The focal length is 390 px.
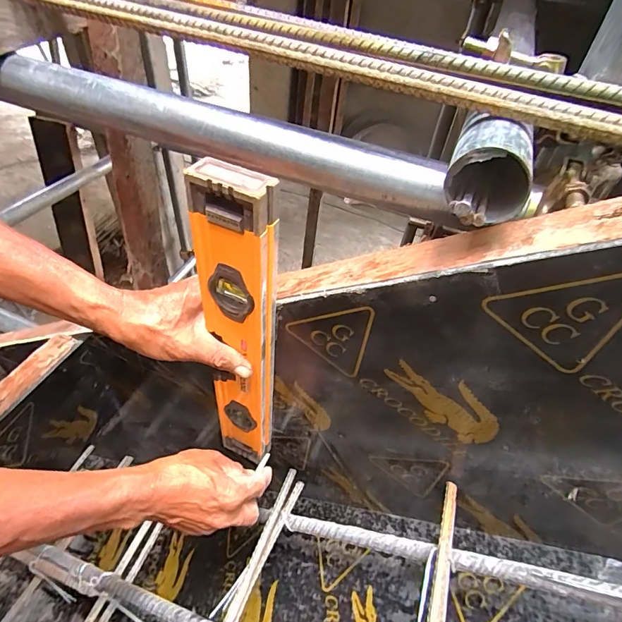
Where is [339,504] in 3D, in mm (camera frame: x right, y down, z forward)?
(41, 273, 562)

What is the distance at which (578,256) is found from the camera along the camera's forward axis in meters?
0.214

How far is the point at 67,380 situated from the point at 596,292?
62.3cm

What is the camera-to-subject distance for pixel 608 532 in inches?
14.07

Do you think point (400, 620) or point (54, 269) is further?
point (400, 620)

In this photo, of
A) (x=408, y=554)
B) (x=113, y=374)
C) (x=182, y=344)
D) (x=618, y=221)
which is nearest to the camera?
(x=618, y=221)

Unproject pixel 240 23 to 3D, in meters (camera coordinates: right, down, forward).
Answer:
(-0.052, -0.215, 0.290)

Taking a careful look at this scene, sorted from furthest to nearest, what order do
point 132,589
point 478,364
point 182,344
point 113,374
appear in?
point 113,374, point 132,589, point 182,344, point 478,364

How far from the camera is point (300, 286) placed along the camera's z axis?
1.129ft

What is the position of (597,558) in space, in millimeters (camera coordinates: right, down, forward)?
(281, 242, 389)

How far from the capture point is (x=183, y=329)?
0.354 m

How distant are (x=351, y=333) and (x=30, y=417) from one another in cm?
46.5

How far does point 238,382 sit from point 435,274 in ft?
0.795

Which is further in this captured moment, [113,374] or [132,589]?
[113,374]

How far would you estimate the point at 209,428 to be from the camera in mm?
592

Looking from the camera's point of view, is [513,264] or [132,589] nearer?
[513,264]

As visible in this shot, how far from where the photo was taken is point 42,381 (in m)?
0.521

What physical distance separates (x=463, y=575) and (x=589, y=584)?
0.140 m

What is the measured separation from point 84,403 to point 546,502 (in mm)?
621

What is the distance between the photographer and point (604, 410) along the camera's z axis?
27.3cm

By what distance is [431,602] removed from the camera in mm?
343

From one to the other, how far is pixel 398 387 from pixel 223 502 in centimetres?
21.3

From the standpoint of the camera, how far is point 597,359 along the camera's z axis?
0.821 feet
